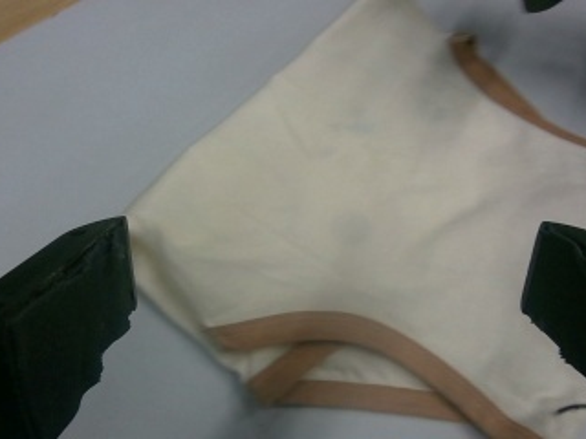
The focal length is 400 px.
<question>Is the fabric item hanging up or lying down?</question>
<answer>Lying down, spread mostly flat</answer>
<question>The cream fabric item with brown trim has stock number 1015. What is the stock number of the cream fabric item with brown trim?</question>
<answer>Its stock number is 1015.</answer>
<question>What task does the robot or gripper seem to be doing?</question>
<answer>It seems to be handling a piece of clothing, perhaps to fold or straighten it.</answer>
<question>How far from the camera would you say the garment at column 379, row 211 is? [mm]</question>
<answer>216 mm</answer>
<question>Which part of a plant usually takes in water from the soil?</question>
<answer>The roots</answer>
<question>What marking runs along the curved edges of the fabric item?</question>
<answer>A plain brown trim</answer>
